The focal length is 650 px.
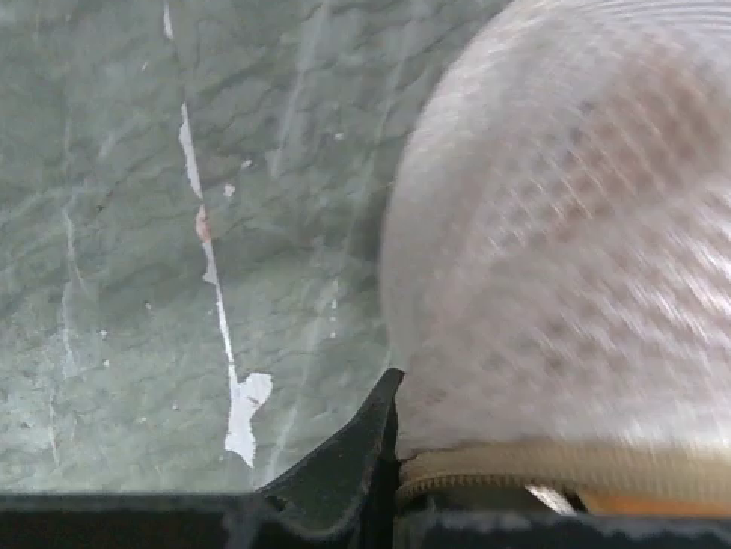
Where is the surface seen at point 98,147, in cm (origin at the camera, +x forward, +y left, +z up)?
(17.4, 6.6, 3.2)

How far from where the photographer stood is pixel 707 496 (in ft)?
0.216

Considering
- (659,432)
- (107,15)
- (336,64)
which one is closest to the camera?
(659,432)

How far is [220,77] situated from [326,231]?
5.3 cm

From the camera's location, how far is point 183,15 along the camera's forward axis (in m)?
0.173

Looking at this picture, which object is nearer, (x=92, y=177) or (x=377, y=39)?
(x=92, y=177)

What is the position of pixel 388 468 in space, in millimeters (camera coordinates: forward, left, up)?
(88, -3, -26)

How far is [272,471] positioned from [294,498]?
153 millimetres

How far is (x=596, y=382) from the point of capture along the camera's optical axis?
0.078m

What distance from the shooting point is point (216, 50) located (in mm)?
179

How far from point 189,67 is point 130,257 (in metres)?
0.053

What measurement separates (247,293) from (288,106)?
0.056 metres

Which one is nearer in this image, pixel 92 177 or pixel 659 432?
pixel 659 432

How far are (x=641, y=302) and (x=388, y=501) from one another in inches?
1.62

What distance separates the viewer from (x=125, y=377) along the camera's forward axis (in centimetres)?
19.3

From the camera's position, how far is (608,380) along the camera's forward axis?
0.077 m

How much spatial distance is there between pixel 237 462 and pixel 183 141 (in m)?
0.103

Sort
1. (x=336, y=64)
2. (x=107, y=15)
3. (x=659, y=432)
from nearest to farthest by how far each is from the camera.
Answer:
(x=659, y=432) → (x=107, y=15) → (x=336, y=64)

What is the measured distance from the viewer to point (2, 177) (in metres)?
0.167

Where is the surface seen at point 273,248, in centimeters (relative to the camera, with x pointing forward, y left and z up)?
(20.1, 2.7, 0.8)

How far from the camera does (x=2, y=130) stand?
0.538 feet

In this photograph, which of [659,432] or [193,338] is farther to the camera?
[193,338]

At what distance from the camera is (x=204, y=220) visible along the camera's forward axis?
7.47 inches
